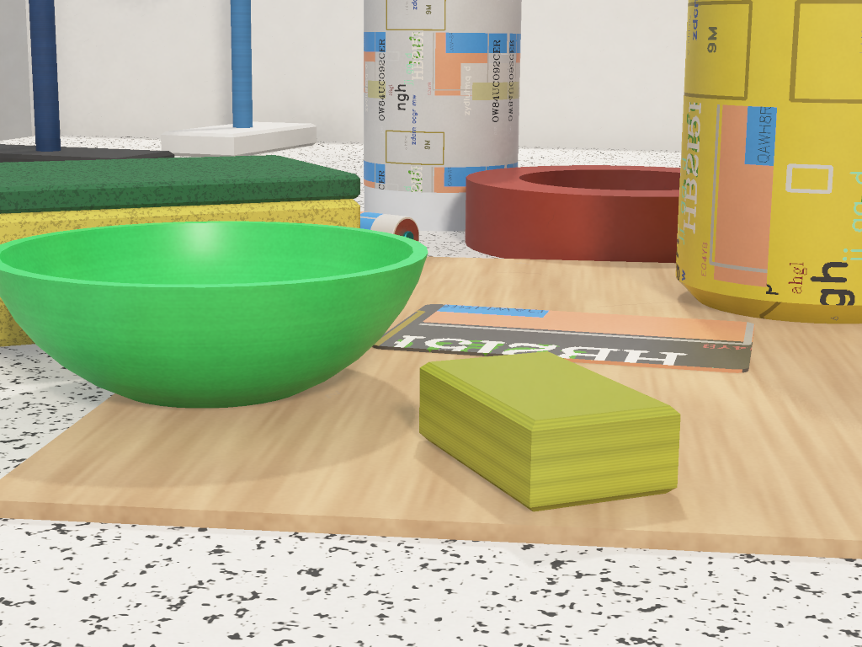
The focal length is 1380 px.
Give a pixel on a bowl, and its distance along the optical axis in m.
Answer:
[211, 322], 0.241 m

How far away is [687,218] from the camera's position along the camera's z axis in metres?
0.371

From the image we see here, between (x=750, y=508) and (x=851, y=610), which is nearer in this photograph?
(x=851, y=610)

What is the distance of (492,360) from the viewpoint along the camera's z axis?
0.245m

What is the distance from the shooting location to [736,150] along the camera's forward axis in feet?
1.148

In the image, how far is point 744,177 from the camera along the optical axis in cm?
34.9

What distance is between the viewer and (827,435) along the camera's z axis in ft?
0.826

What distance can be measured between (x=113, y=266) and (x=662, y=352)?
12.6cm

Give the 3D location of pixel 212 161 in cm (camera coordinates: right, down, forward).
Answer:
(-6.0, -4.5, 38.0)

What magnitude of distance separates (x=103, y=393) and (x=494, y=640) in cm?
14.2

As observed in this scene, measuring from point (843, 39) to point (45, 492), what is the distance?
21.9 centimetres

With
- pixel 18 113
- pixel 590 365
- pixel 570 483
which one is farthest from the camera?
pixel 18 113

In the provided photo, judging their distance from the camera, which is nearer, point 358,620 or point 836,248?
point 358,620

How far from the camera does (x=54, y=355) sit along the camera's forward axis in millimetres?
261

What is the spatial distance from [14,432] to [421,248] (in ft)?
0.288

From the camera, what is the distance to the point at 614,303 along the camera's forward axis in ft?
1.237

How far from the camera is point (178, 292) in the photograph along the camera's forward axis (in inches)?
9.34

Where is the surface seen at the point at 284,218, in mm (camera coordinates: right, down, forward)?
(-36, -26, 339)
